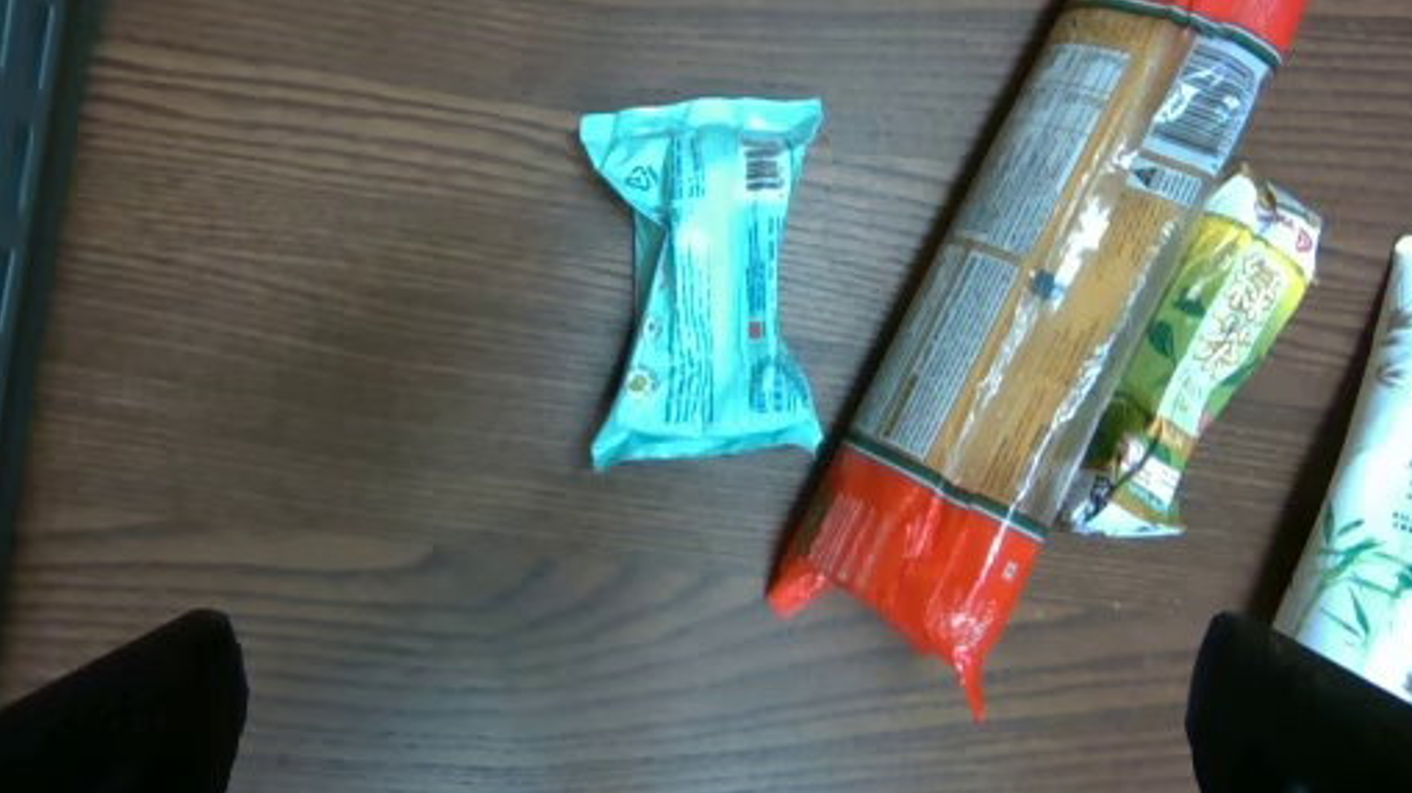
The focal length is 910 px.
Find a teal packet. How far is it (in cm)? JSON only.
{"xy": [694, 159], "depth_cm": 30.3}
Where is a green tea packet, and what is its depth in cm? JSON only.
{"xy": [1233, 298], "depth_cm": 31.0}
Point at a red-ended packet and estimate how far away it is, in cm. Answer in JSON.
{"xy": [941, 492], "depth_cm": 29.8}
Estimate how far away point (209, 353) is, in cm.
31.6
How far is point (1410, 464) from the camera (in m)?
0.335
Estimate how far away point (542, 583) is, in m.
0.330
